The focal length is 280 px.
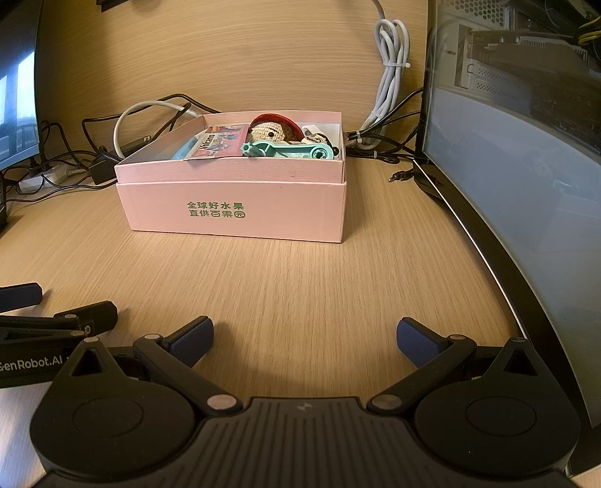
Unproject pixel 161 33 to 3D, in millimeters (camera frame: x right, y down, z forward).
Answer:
(-206, -327, 279)

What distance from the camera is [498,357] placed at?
66 millimetres

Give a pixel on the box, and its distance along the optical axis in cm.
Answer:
(236, 210), 20.4 cm

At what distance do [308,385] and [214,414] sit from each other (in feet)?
0.265

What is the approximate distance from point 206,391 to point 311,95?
1.245ft

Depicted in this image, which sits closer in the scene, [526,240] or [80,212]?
[526,240]

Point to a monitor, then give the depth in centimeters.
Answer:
(526, 169), 13.1 centimeters

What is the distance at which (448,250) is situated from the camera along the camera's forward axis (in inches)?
8.22

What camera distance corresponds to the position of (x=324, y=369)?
0.133m

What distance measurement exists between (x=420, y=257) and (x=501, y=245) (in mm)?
65

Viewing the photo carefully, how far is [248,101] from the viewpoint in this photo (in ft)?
1.149

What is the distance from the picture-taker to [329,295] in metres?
0.174

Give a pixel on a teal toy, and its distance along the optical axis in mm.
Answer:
[289, 149], 197 mm

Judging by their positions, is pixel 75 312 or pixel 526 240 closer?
pixel 75 312

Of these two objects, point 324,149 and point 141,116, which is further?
point 141,116

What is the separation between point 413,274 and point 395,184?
0.509 ft

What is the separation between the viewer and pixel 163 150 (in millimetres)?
256

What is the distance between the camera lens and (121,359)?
0.244ft

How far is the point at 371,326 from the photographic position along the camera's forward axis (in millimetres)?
154

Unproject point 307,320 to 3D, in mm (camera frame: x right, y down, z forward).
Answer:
(3, 35, 159)
